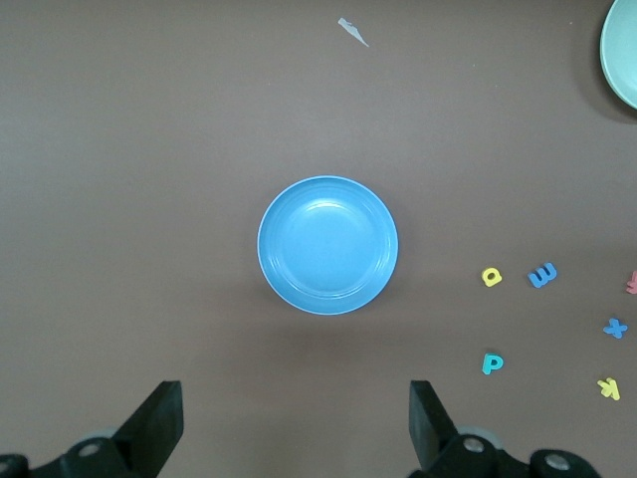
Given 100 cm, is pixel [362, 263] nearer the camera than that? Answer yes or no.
Yes
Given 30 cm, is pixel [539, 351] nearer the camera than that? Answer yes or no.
No
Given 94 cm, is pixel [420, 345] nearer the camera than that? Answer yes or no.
Yes
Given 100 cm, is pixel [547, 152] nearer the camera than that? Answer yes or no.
Yes
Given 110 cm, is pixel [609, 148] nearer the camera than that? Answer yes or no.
Yes
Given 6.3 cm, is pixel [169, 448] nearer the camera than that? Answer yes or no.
No
